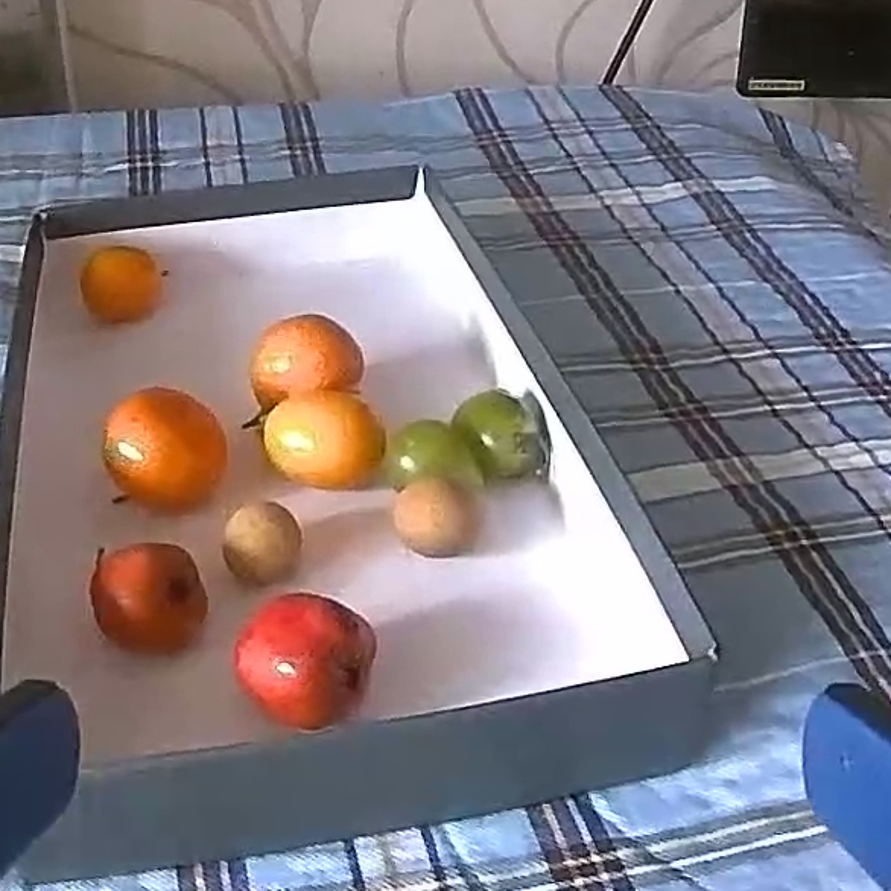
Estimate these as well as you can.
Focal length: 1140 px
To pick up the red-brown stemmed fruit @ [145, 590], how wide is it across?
About 0.033 meters.
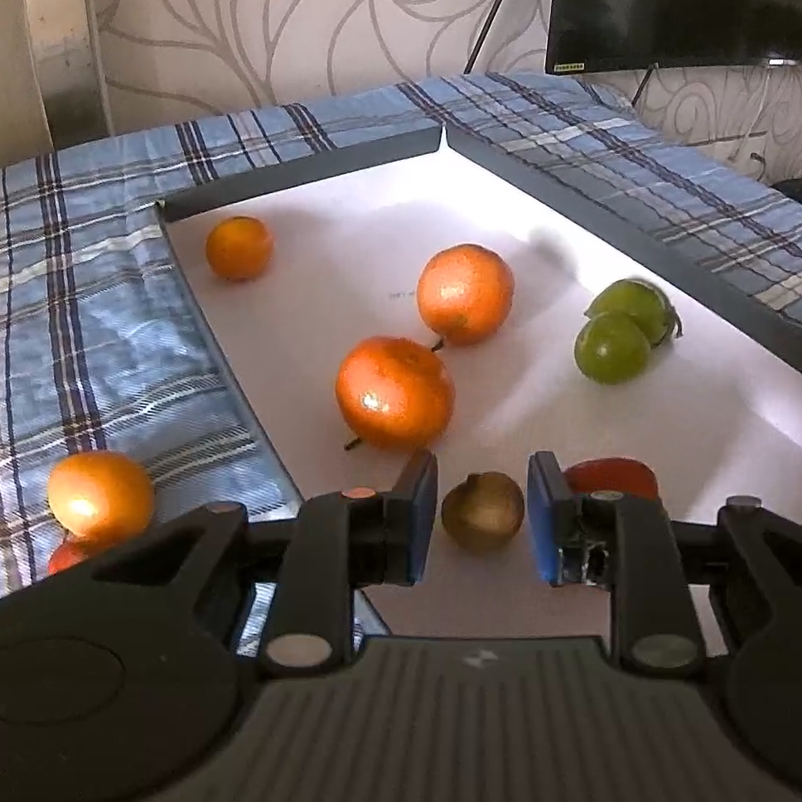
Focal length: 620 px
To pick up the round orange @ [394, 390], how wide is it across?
About 0.039 meters.
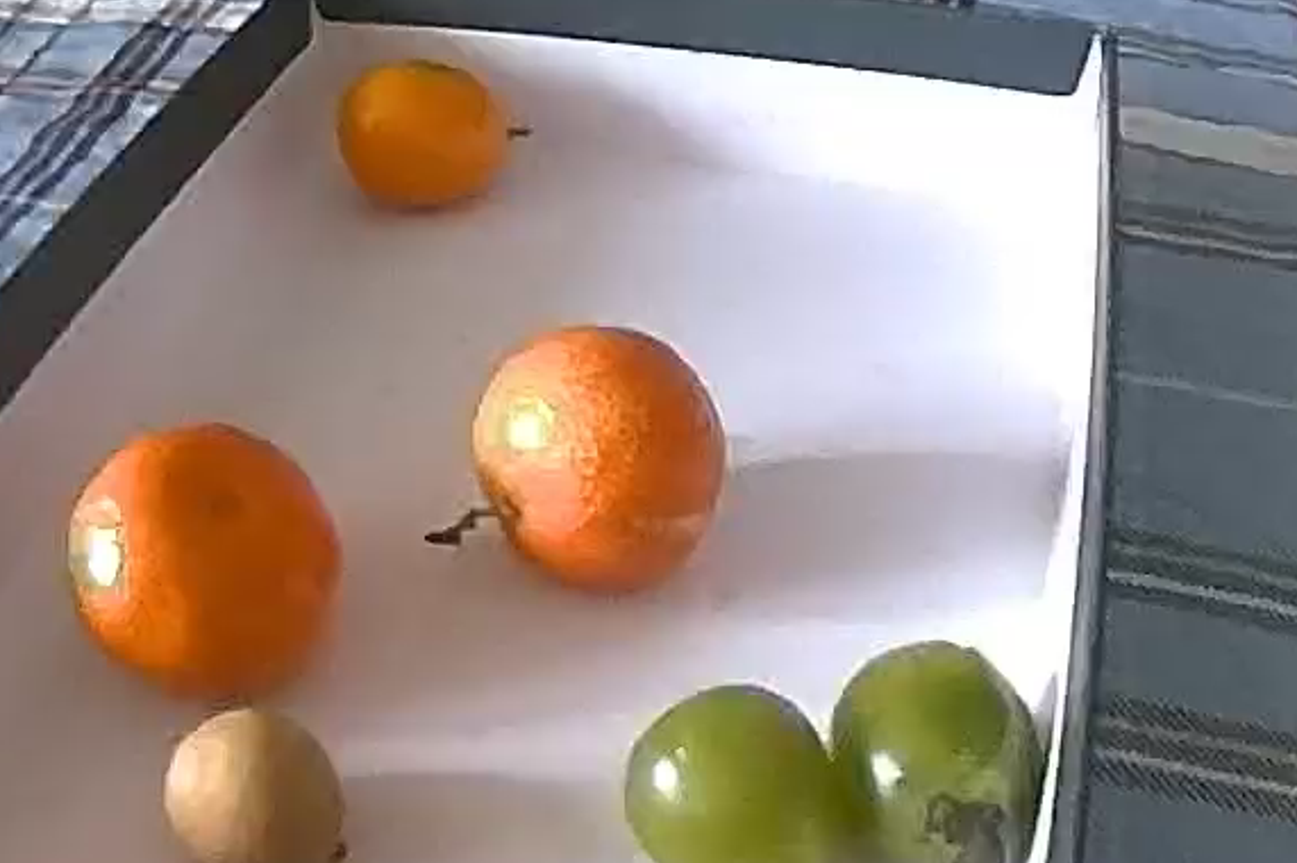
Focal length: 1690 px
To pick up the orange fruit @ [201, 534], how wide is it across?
About 0.040 meters.
